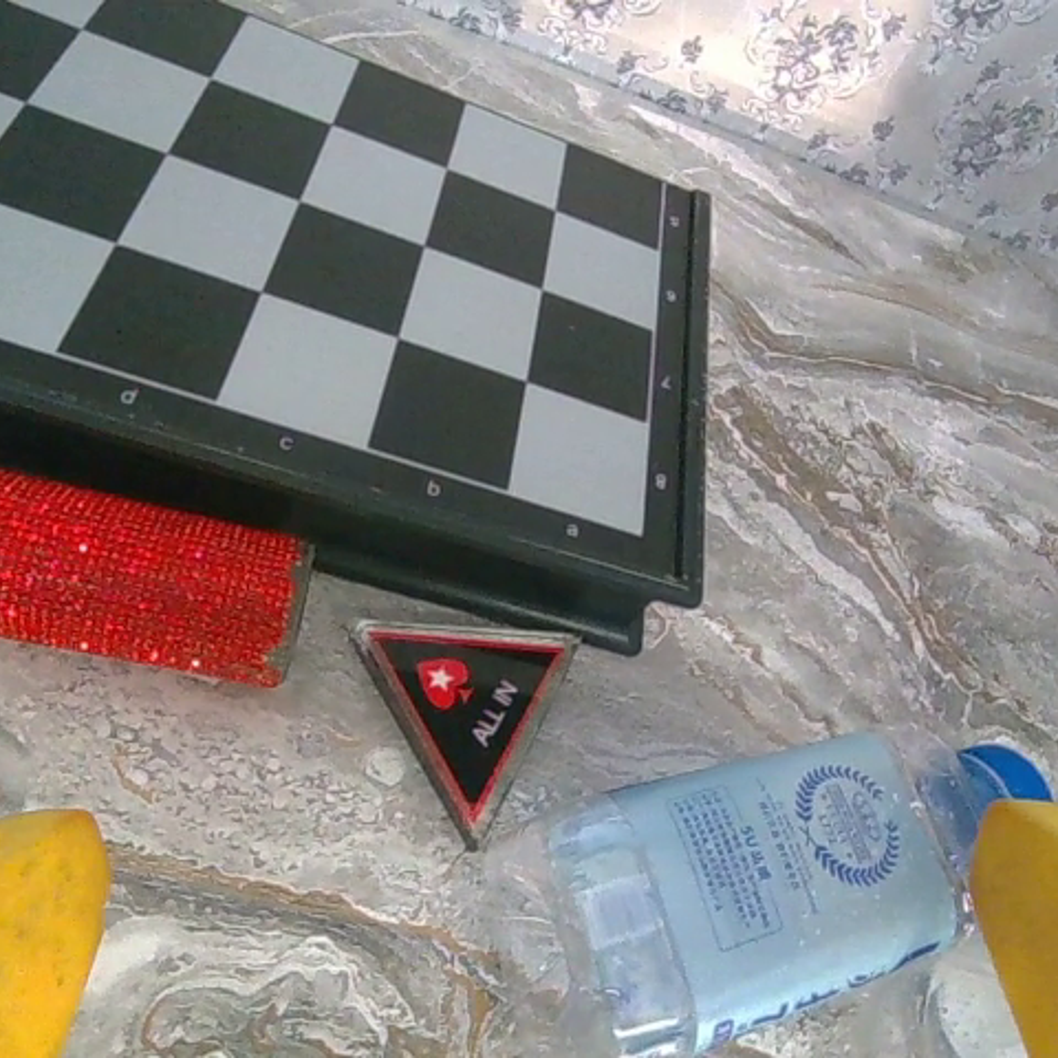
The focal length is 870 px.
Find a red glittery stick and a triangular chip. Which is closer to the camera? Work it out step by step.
Red glittery stick: at (29, 565), depth ~ 18.9 cm
Triangular chip: at (463, 695), depth ~ 24.1 cm
Compare the depths: 18.9 < 24.1
Closer: red glittery stick
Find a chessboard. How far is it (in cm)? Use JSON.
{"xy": [247, 241], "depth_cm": 24.8}
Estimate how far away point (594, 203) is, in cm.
30.8
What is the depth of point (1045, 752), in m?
0.312
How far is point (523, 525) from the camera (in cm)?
23.3
